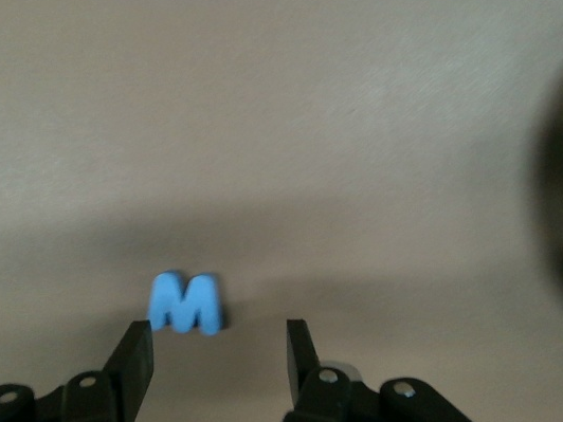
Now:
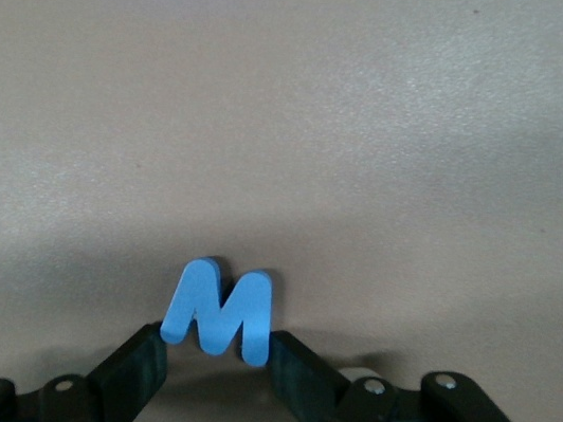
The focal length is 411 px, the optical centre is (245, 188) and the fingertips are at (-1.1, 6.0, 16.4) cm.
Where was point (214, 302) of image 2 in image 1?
[177, 299]
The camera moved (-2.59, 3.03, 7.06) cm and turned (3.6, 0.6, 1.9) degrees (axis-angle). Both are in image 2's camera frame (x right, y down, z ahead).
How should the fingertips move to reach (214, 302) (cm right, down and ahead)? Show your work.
Same point in image 1: (177, 299)
Lens distortion: small
Corrected for the turn = (177, 299) rotated by (-3.6, -0.6, -1.9) degrees = (175, 330)
Shift in x = 175 - 214 = -39 px
Pixels from centre = 175 - 245 = -70 px
Depth = (focal length × move right - pixels from centre × move ahead) / shift = (411 × (-2.59) - (-70) × 7.06) / (-39) = (-1064.49 - (-494.2)) / (-39) = -570.29 / (-39) = 14.6 cm
Right of the camera = (x - centre x) × depth / focal length = (214 - 245) × 14.6 / 411 = -1.1 cm
Down from the camera = (y - centre y) × depth / focal length = (302 - 188) × 14.6 / 411 = 4.0 cm
From the fingertips = (right, down, depth) - fingertips = (-1.1, 4.0, 14.6) - (-1.1, 6.0, 16.4) = (0.0, -2.0, -1.8) cm
Between the fingers? no
